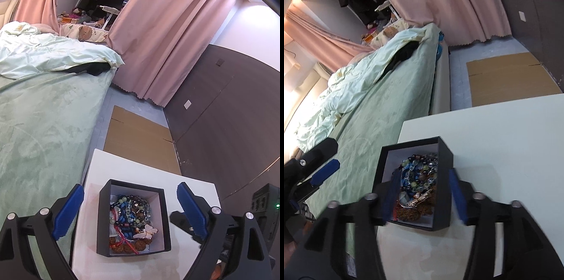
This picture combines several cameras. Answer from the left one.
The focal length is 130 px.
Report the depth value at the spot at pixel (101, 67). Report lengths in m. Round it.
0.60
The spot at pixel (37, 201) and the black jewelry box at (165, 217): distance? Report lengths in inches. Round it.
9
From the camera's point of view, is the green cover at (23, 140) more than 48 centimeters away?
no
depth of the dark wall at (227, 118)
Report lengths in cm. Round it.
84
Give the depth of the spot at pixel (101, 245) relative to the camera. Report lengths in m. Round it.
0.14
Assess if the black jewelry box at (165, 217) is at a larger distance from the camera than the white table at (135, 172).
no
